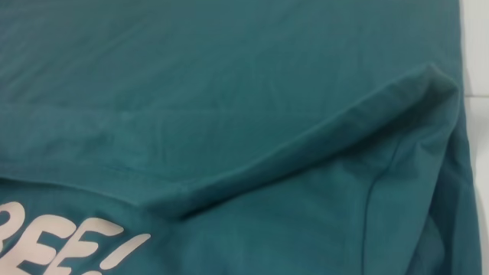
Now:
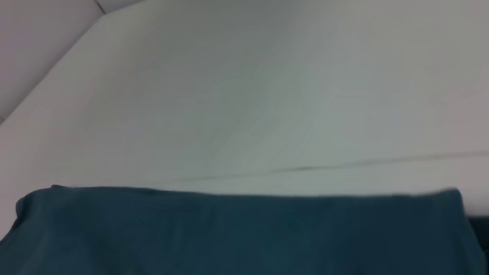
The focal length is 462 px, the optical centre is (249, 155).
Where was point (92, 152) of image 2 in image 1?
out of view
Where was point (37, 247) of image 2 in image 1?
out of view
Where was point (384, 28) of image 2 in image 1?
out of view
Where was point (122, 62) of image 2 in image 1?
out of view
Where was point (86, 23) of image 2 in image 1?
out of view
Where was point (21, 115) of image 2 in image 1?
out of view
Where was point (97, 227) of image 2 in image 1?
out of view
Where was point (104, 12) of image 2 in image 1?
out of view
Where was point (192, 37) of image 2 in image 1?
out of view
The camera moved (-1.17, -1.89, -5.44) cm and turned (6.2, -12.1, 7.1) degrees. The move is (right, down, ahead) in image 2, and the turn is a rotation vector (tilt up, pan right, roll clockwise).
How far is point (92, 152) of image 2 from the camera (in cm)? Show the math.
Same point in image 1: out of view, so can't triangulate
Depth: about 65.2 cm
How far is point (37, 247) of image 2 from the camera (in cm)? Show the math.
Same point in image 1: out of view, so can't triangulate
Depth: about 54.0 cm
